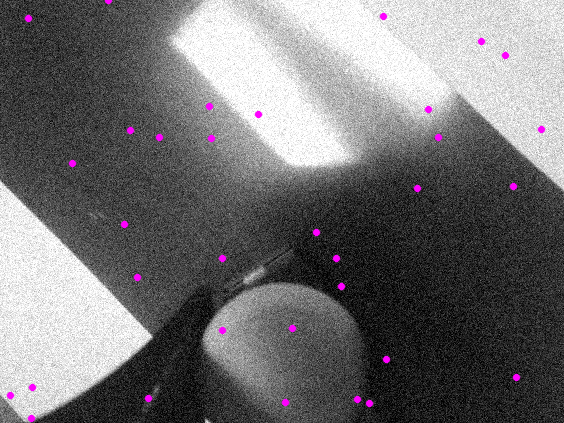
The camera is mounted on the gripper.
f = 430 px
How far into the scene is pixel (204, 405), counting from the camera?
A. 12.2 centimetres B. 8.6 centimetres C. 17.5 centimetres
B
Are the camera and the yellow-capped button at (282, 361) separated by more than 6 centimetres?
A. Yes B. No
A
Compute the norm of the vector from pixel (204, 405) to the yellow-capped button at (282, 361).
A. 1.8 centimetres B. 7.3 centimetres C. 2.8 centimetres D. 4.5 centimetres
A
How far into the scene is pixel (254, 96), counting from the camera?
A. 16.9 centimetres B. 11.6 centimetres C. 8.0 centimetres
A
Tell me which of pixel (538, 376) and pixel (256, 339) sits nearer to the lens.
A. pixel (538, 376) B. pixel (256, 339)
B
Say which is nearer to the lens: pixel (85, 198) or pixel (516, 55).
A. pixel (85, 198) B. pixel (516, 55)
A
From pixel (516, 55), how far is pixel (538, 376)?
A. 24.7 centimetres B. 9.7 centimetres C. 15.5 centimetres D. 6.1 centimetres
C
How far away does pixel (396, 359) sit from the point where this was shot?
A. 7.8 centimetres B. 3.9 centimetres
A
